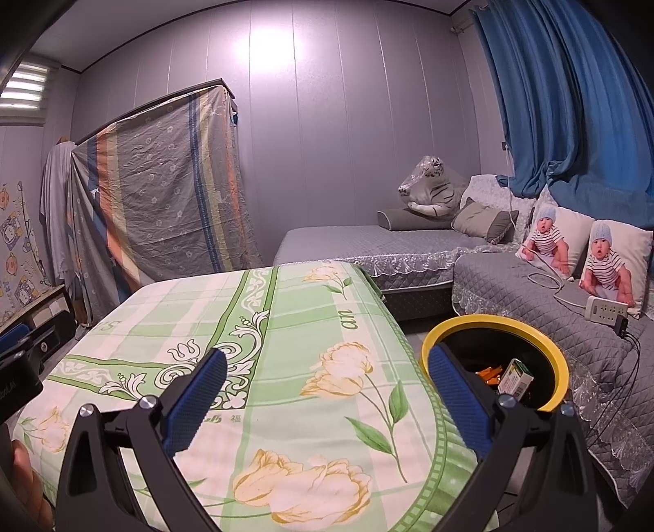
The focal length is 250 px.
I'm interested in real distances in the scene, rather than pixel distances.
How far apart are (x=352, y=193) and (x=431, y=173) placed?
68.3cm

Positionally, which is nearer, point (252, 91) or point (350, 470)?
point (350, 470)

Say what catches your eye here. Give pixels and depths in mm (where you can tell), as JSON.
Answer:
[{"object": "grey sofa", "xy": [544, 311]}, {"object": "yellow-rimmed bin", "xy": [558, 370]}, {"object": "small green-white carton", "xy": [516, 379], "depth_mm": 309}, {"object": "power strip", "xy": [607, 311]}]

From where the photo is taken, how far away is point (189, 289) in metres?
0.627

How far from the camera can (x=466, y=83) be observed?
1727 millimetres

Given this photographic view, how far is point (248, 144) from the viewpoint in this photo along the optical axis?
1793 millimetres

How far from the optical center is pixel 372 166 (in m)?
1.974

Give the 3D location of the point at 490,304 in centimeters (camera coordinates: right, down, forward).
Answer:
(69.6, 11.1, 90.8)

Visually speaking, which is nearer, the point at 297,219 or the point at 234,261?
the point at 234,261

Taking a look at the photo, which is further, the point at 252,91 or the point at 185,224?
the point at 252,91

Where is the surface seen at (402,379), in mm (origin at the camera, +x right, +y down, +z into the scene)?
(90, 121, 274)

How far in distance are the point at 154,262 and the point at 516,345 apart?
1.958 metres

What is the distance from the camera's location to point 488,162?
1909mm

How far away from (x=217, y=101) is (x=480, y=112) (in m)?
2.405

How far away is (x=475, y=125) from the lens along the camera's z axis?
6.238 feet

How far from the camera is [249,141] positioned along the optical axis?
5.864 feet

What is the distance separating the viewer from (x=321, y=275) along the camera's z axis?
613mm

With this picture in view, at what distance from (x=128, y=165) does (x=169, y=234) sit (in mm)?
651
